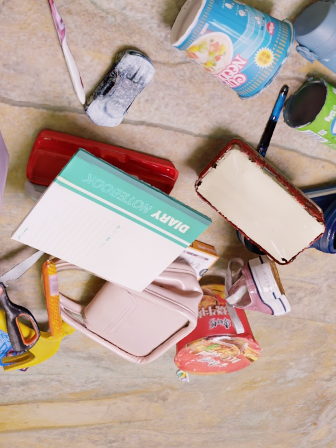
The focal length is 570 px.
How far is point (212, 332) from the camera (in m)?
0.881
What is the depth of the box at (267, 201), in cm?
75.6
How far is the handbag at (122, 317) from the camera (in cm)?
87.8
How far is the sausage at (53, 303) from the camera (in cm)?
85.4
